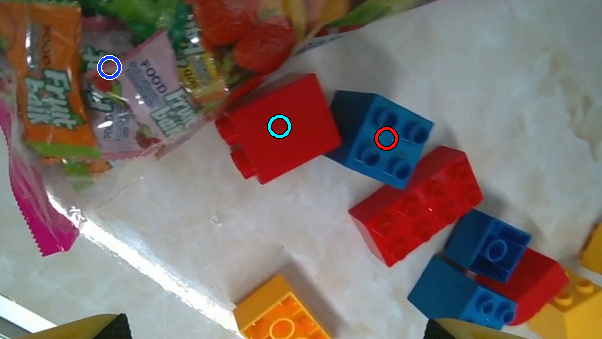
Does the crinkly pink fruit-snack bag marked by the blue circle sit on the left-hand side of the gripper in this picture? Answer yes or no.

yes

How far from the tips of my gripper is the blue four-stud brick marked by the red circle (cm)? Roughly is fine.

10 centimeters

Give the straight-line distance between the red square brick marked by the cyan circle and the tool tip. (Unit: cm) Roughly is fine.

9 centimeters

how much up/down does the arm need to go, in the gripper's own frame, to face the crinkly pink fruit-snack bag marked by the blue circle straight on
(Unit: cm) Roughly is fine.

5 centimeters up

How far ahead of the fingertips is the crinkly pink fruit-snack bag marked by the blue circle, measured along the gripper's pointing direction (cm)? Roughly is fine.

6 centimeters

